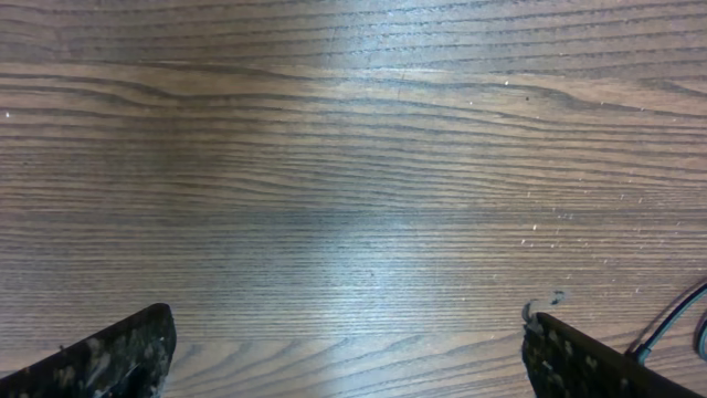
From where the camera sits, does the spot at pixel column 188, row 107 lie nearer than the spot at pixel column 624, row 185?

yep

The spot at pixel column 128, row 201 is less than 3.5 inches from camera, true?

nope

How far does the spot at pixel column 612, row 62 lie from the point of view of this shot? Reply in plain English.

It's about 7.0 inches away.

